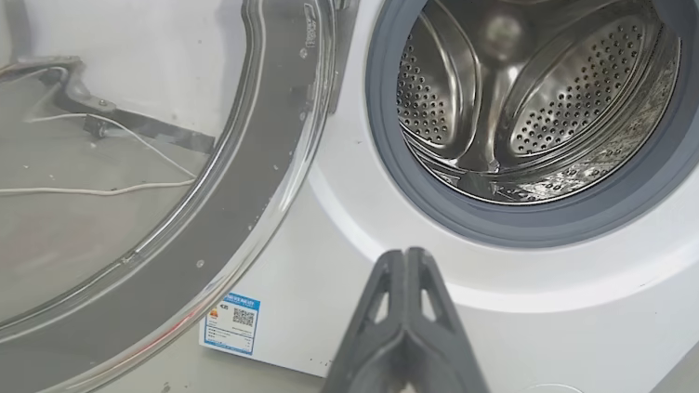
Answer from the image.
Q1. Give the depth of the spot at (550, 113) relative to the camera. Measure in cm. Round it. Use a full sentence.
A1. The distance from the camera to the spot at (550, 113) is 80 centimeters.

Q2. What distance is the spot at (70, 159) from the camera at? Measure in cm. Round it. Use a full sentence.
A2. From the lens, the spot at (70, 159) is about 27 centimeters away.

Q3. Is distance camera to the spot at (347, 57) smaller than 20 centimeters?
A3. no

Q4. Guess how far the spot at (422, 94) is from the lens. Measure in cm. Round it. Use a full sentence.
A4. The camera's distance to the spot at (422, 94) comes out to 82 centimeters.

